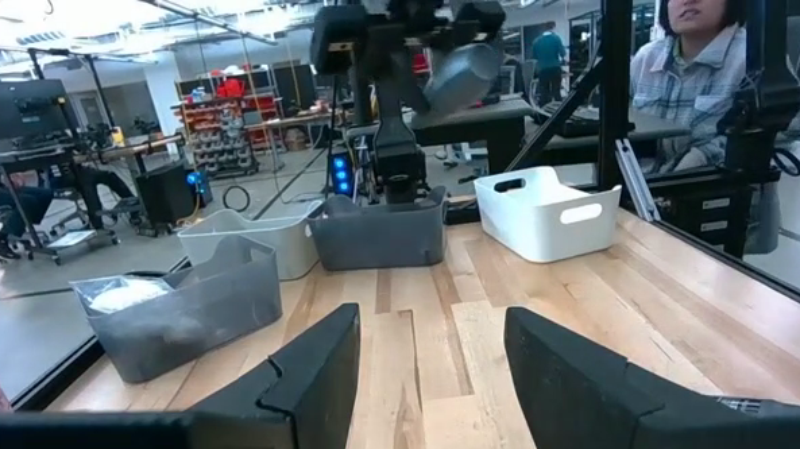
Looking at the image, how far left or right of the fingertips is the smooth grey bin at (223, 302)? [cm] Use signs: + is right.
-16.8

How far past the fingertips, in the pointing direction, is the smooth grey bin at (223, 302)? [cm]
26.2

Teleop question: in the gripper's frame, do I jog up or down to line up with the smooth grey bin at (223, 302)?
down

